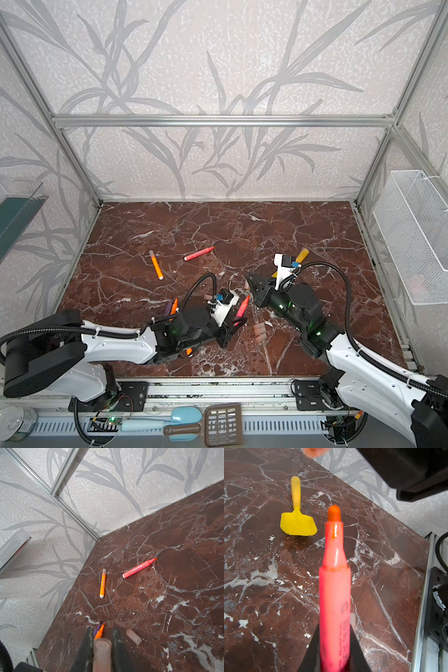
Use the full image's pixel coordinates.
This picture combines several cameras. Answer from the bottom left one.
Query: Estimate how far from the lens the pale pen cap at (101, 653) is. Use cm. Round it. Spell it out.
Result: eight centimetres
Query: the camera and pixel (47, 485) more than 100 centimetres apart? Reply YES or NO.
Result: NO
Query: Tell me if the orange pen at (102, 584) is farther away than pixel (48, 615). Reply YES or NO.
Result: NO
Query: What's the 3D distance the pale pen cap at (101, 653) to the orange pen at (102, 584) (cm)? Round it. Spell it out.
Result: forty-two centimetres
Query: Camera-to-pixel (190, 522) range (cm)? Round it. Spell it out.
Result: thirty-nine centimetres
